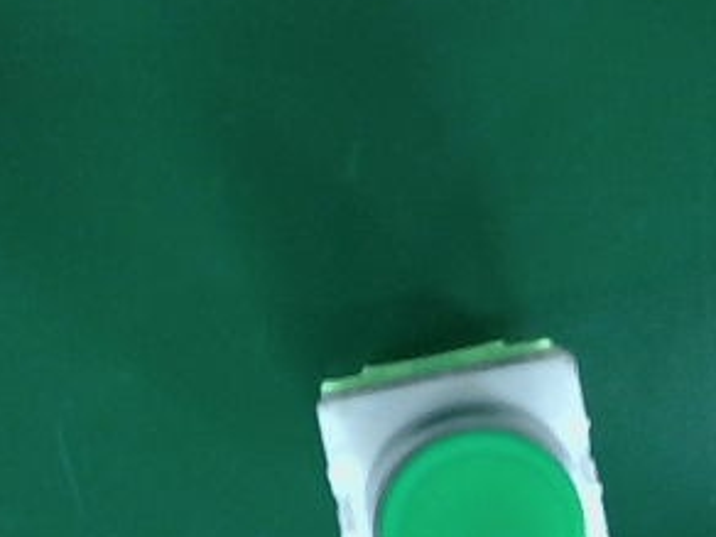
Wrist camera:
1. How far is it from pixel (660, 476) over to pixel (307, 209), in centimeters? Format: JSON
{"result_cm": 7.3}
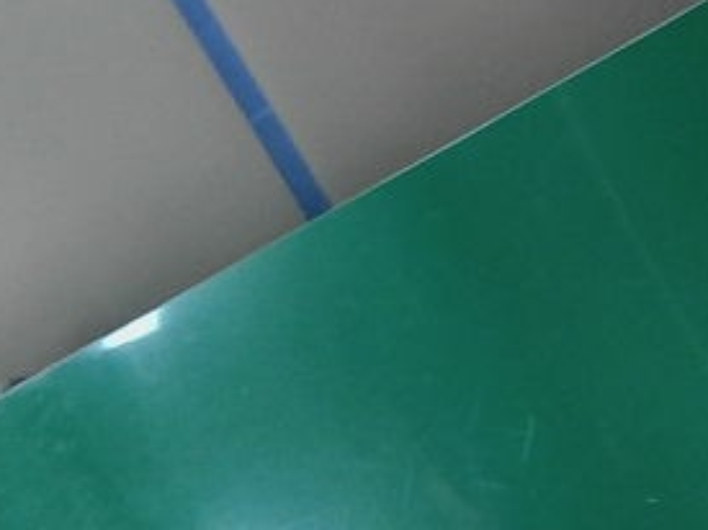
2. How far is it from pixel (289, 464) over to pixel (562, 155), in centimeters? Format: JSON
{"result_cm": 11.9}
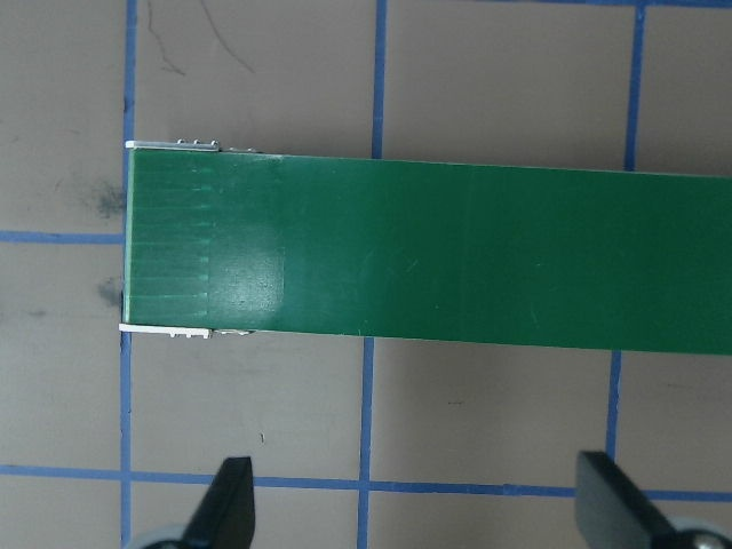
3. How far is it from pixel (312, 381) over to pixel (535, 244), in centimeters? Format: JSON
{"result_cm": 24.9}
